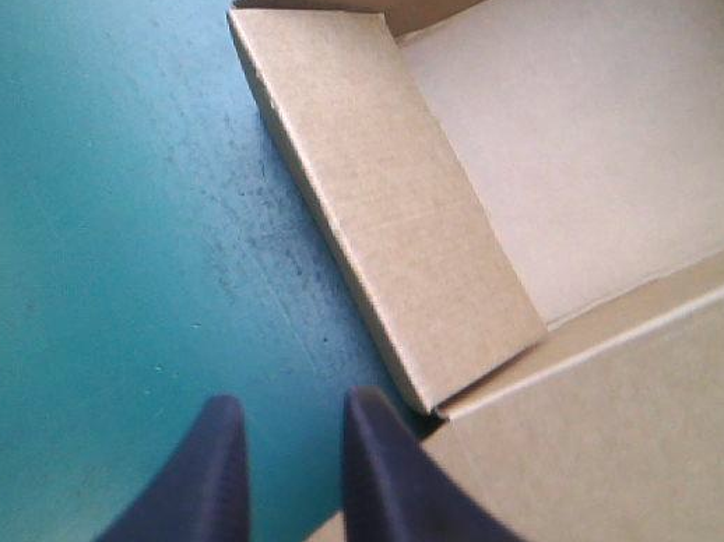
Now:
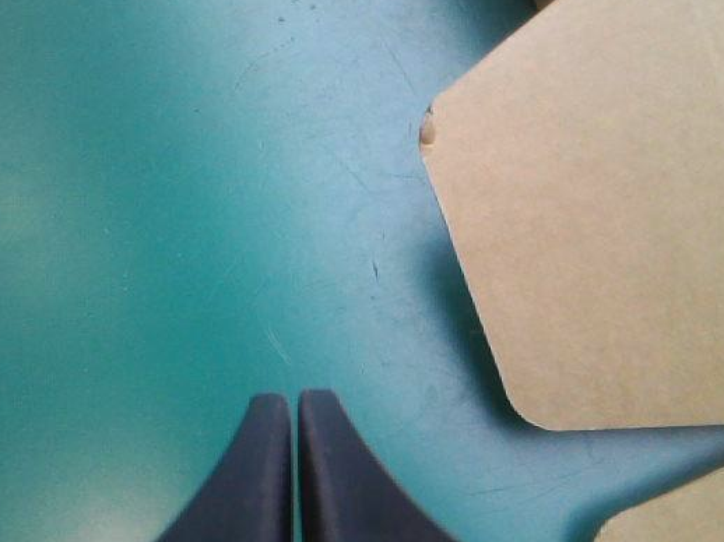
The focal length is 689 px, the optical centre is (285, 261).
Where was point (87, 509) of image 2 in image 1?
out of view
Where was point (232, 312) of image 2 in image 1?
out of view
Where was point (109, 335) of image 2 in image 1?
out of view
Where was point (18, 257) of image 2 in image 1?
out of view
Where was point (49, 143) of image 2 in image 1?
out of view
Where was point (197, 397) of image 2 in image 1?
out of view
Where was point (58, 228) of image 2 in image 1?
out of view
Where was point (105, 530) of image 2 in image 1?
out of view
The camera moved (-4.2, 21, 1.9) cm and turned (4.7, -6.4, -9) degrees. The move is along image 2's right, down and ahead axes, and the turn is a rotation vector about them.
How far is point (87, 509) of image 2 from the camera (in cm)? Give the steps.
In image 1: out of view, so can't triangulate
Depth by eye ≈ 29.5 cm
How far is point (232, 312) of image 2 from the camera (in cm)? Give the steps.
In image 1: out of view, so can't triangulate
Depth by eye ≈ 31.1 cm
